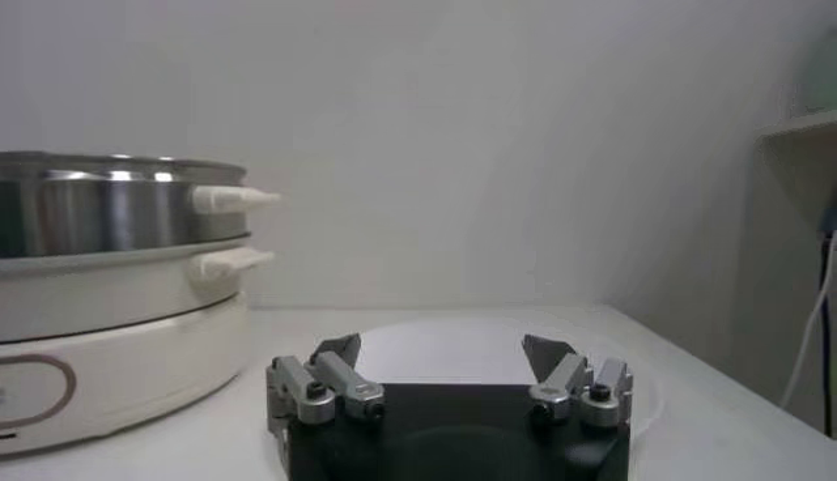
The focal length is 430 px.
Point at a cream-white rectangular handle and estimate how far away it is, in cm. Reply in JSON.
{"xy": [213, 265], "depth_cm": 36.9}
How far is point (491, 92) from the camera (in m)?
0.697
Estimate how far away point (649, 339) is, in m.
0.540
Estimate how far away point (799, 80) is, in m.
0.698
